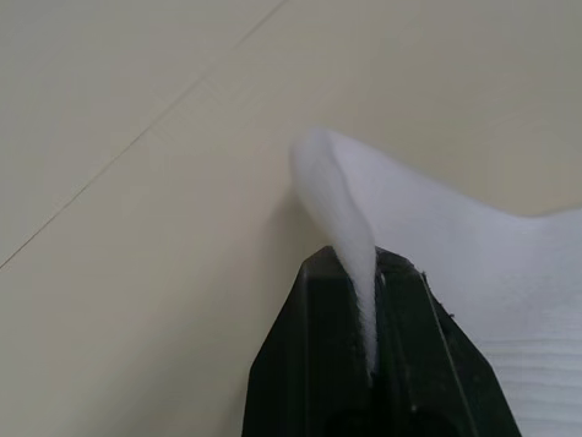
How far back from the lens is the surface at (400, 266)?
7 cm.
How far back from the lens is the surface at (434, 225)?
11 cm.
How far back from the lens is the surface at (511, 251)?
10 cm.
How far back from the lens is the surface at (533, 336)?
9 cm.
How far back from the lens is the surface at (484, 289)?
10 cm.
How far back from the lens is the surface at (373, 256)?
8 cm.
